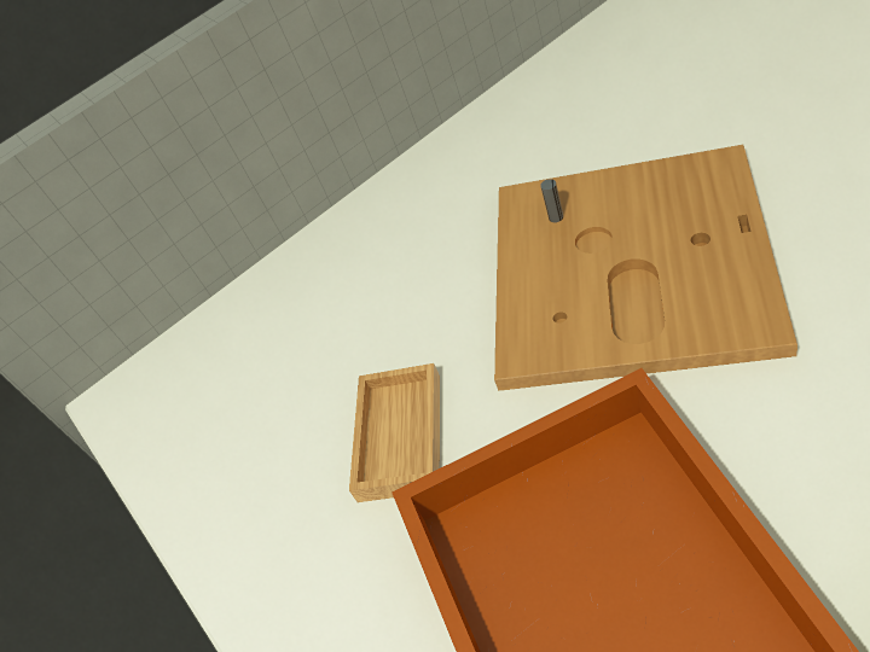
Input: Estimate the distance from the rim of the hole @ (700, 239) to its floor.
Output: about 0.008 metres
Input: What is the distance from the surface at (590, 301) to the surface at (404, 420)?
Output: about 0.113 metres
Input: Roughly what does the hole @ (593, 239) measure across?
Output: about 0.020 metres
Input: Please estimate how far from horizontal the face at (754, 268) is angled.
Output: about 0 deg
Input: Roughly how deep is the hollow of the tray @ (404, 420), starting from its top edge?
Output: about 0.008 metres
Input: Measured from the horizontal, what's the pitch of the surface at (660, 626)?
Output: about 0 deg
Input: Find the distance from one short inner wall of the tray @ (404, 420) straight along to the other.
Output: about 0.061 metres
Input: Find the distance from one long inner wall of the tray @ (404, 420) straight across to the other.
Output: about 0.033 metres
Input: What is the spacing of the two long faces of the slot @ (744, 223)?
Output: about 0.005 metres
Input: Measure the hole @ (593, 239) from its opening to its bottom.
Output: about 0.004 metres
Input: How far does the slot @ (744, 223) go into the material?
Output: about 0.008 metres
